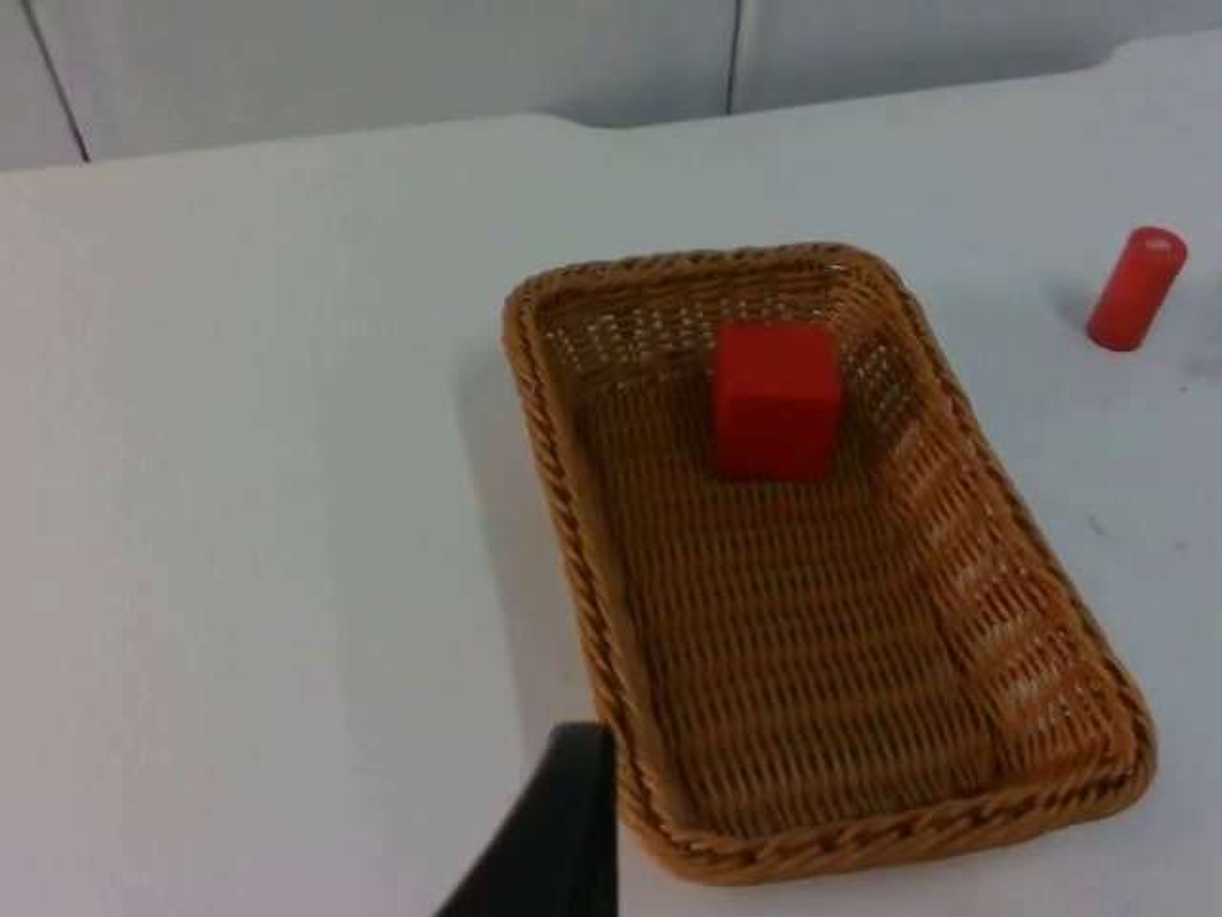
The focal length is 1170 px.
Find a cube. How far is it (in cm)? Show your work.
Pixel: (776, 400)
Edge pixels: (778, 321), (778, 480)
Size in the image = 480 − 321 = 159 px
Actual size ≈ 7.0 cm
Distance = focal length × actual size / size in the image = 1170 × 7.0 / 159 = 51.5 cm
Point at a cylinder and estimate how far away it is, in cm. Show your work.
Pixel: (1135, 289)
Edge pixels: (1108, 348), (1167, 230)
Size in the image = √((1167 − 1108)² + (348 − 230)²) = 132 px
Actual size ≈ 6.5 cm
Distance = focal length × actual size / size in the image = 1170 × 6.5 / 132 = 57.6 cm
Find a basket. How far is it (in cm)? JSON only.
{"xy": [539, 438], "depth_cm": 47.1}
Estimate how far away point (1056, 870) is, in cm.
43.0
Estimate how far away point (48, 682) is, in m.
0.465
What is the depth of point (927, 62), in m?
0.798
